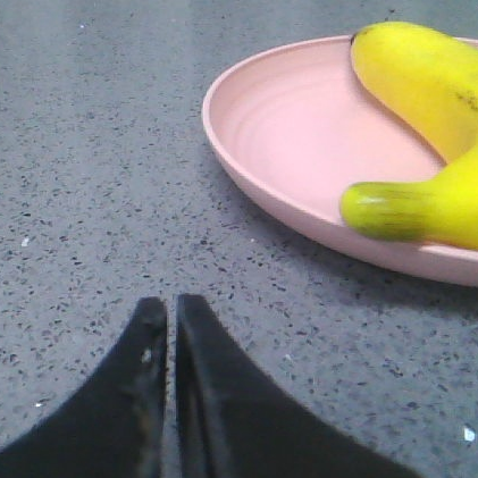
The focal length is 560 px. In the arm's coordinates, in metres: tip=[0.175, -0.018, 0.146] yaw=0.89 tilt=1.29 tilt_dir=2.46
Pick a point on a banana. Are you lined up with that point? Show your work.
Banana: pixel (455, 93)
Spot straight below the gripper: (159, 470)
Gap right in the picture ≈ 0.118 m
Gap up in the picture ≈ 0.138 m
Picture right, in the arm's axes = (cos(yaw), sin(yaw)) = (cos(0.89), sin(0.89)) = (0.629, 0.777)
Picture up, in the arm's axes = (-sin(yaw), cos(yaw)) = (-0.777, 0.629)
Move = gap right × picture right + gap up × picture up = 0.118 × (0.629, 0.777) + 0.138 × (-0.777, 0.629) = (-0.033, 0.178) m
New position = tip + move = (0.175, -0.018) + (-0.033, 0.178) = (0.142, 0.160) m
Distance to move = √((-0.033)² + 0.178²) = 0.181 m
Lined up (within 0.02 m)? 0.181 ≥ 0.02, so no
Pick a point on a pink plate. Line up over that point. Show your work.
Pink plate: pixel (296, 131)
Spot straight below the gripper: (159, 470)
Gap right in the picture ≈ 0.067 m
Gap up in the picture ≈ 0.174 m
Picture right, in the arm's axes = (cos(yaw), sin(yaw)) = (cos(0.89), sin(0.89)) = (0.629, 0.777)
Picture up, in the arm's axes = (-sin(yaw), cos(yaw)) = (-0.777, 0.629)
Move = gap right × picture right + gap up × picture up = 0.067 × (0.629, 0.777) + 0.174 × (-0.777, 0.629) = (-0.093, 0.162) m
New position = tip + move = (0.175, -0.018) + (-0.093, 0.162) = (0.082, 0.144) m
Distance to move = √((-0.093)² + 0.162²) = 0.187 m
Lined up to begin with (within 0.02 m)? 0.187 ≥ 0.02, so no
